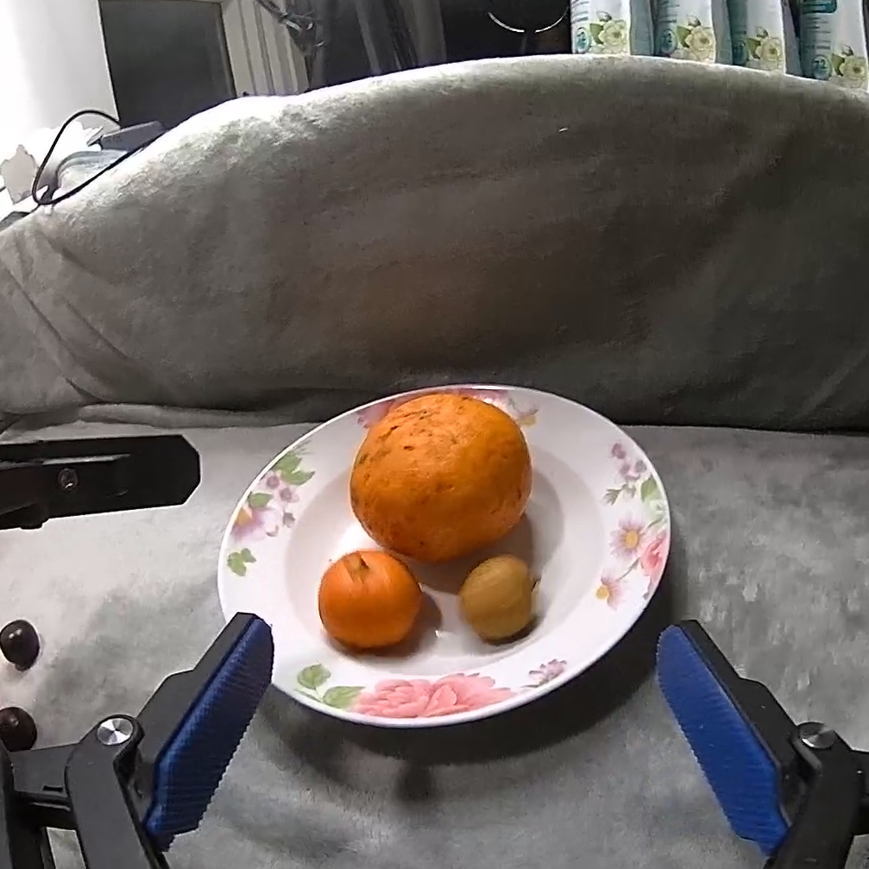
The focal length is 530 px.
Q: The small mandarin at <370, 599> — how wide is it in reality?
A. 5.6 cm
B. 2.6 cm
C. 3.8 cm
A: C. 3.8 cm
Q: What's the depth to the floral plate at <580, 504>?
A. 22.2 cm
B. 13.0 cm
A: A. 22.2 cm
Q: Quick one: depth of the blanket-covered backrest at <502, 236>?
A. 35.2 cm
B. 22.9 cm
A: B. 22.9 cm
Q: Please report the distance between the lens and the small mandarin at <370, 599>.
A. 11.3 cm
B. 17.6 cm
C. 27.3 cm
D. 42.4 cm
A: B. 17.6 cm
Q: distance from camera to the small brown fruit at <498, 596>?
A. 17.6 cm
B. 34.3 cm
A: A. 17.6 cm
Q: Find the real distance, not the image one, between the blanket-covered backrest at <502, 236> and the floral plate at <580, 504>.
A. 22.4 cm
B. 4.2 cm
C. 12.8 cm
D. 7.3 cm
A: C. 12.8 cm
